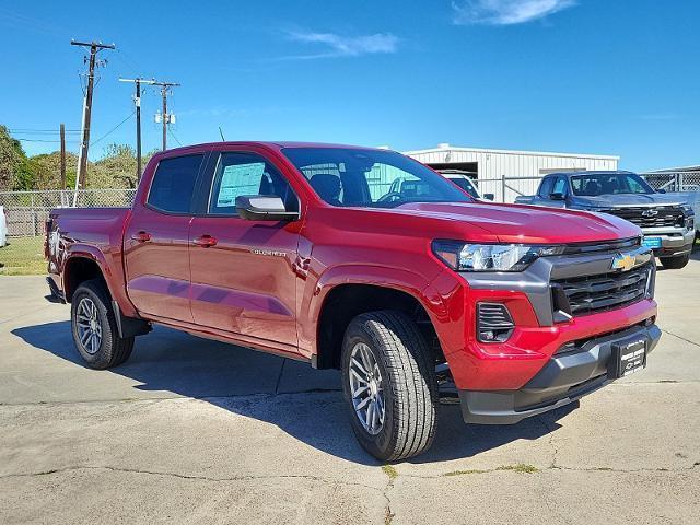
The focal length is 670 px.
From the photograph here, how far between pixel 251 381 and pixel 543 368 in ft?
9.71

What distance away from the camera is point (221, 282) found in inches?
181

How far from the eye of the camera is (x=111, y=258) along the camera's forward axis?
5660 millimetres

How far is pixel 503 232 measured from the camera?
3.25 metres

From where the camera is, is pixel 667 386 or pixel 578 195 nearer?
pixel 667 386

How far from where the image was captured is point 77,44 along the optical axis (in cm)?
3812

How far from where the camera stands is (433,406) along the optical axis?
3.54 m

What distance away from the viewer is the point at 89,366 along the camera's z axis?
20.2ft

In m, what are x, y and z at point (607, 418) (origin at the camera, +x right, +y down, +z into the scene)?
(1.69, 1.02, 4.38)

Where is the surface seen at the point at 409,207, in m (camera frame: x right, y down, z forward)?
(0.36, -0.34, 4.05)

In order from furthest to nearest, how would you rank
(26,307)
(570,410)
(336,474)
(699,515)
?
(26,307)
(570,410)
(336,474)
(699,515)

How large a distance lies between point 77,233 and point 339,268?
3.37 meters

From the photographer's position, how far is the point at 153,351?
22.2 feet

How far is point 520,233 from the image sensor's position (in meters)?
3.26

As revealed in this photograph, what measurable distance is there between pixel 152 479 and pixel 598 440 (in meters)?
2.59

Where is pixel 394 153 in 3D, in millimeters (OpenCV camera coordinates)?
(345, -846, 5199)

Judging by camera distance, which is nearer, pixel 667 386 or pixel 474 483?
pixel 474 483

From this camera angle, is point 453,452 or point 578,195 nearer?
point 453,452

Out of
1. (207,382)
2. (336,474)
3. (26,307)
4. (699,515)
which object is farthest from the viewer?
(26,307)

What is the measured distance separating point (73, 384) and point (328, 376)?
7.00ft

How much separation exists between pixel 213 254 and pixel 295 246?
0.85 meters

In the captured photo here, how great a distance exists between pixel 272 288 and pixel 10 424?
211cm

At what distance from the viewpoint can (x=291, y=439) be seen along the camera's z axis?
418 centimetres
